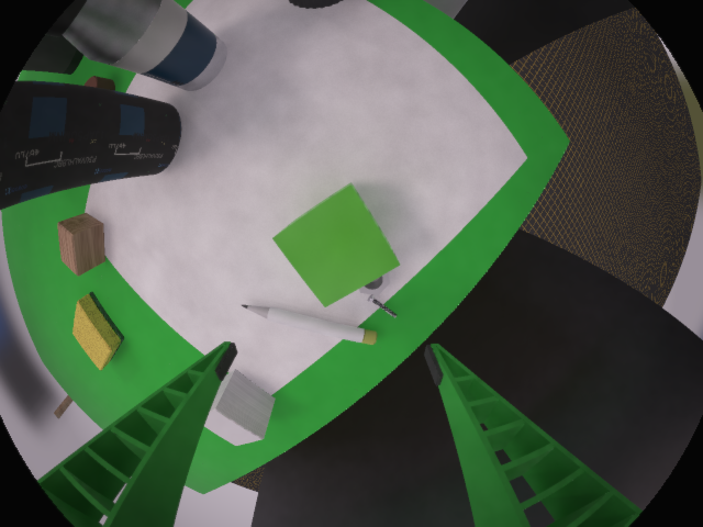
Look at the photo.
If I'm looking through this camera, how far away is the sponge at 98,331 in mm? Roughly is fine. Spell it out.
one hundred fifty millimetres

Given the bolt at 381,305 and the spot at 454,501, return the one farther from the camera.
the spot at 454,501

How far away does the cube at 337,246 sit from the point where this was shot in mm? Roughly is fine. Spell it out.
one hundred one millimetres

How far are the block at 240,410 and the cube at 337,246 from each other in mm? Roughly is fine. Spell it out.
one hundred sixty-six millimetres

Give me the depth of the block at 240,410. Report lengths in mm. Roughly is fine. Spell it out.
one hundred fifty-seven millimetres

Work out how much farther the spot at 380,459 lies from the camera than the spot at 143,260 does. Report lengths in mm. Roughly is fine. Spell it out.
two hundred sixty-two millimetres

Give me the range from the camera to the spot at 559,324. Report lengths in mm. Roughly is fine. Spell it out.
two hundred sixty-four millimetres

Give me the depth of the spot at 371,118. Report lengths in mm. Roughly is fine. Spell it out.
one hundred sixteen millimetres

